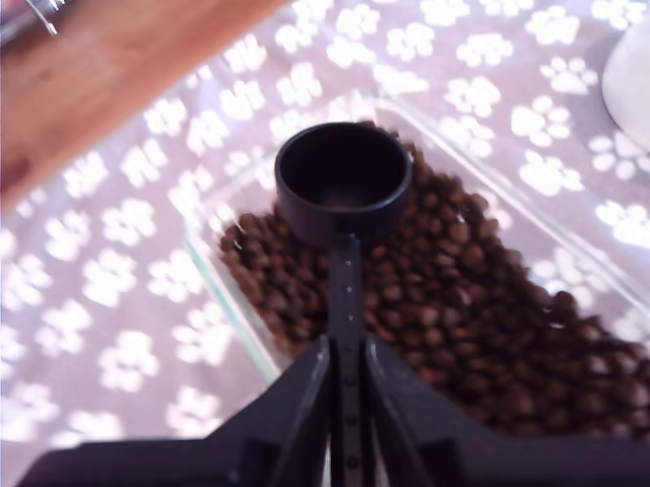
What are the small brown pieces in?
A clear container
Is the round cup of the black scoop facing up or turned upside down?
The scoop's cup is facing up.
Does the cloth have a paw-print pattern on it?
Yes, the cloth has a paw-print pattern.
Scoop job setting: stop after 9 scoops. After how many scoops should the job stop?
The job should stop after 9 scoops.
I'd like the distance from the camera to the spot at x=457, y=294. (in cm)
Depth: 18.8 cm.
